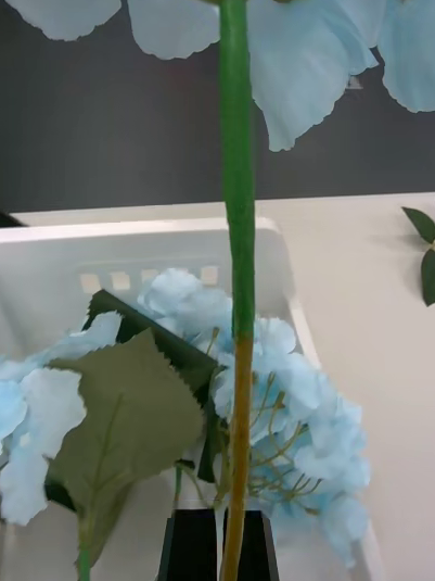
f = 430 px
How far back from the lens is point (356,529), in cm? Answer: 27.5 cm
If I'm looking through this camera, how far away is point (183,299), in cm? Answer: 31.1 cm
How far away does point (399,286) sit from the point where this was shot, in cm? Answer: 47.7 cm
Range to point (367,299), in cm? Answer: 46.2 cm
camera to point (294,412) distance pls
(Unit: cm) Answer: 26.3 cm
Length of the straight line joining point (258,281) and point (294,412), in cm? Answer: 15.1 cm
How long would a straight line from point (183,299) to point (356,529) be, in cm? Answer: 19.7 cm
